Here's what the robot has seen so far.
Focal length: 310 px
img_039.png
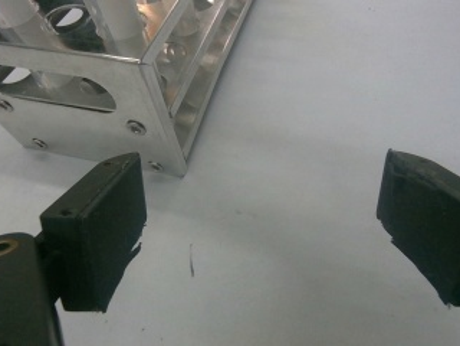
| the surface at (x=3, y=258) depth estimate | 6.2 centimetres |
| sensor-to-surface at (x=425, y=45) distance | 20.9 centimetres |
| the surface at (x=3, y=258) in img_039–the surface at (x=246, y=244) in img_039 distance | 9.8 centimetres |
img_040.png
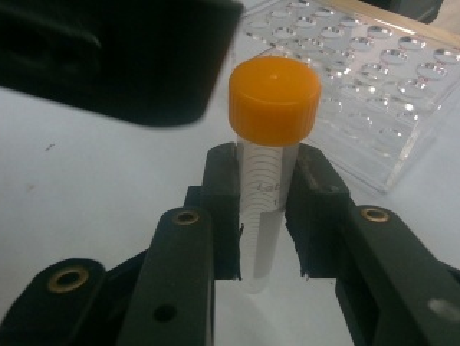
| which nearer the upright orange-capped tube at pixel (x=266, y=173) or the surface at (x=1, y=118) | the upright orange-capped tube at pixel (x=266, y=173) |
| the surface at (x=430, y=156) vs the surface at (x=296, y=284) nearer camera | the surface at (x=296, y=284) |
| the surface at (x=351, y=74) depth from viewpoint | 18.7 centimetres |
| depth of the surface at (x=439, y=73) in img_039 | 19.3 centimetres |
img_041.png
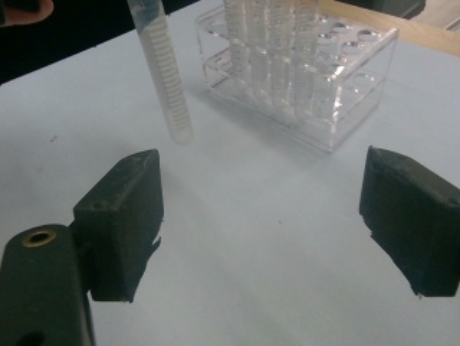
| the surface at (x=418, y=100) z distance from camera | 28.8 centimetres |
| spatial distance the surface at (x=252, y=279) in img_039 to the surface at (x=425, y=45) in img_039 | 19.7 centimetres |
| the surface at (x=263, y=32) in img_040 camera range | 22.4 centimetres |
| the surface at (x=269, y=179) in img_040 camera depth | 7.9 centimetres |
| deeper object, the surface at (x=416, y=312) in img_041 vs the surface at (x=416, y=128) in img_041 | the surface at (x=416, y=128) in img_041 |
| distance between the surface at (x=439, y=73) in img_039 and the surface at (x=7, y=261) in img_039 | 23.4 centimetres |
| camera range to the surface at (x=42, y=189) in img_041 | 26.5 centimetres |
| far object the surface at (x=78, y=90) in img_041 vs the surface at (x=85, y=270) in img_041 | the surface at (x=78, y=90) in img_041 |
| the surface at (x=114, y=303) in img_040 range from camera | 6.4 centimetres |
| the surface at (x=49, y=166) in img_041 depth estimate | 28.2 centimetres |
